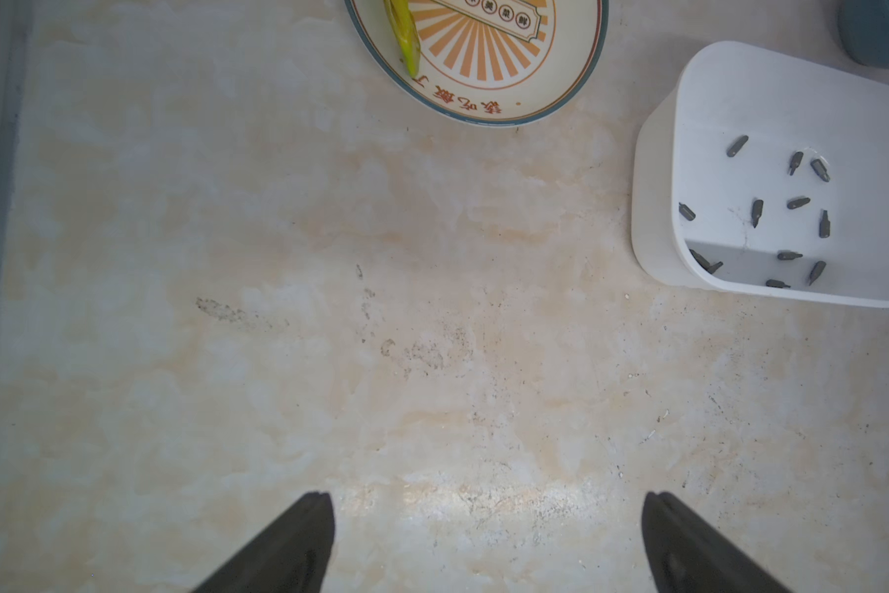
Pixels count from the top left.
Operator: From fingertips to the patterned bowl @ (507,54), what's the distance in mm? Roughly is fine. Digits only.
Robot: 290
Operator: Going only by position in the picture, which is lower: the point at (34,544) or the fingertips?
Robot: the point at (34,544)
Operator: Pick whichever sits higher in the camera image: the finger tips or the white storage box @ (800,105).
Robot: the white storage box @ (800,105)
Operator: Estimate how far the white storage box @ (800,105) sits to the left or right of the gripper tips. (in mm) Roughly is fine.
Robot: 274 right
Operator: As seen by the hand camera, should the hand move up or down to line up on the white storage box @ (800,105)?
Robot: up
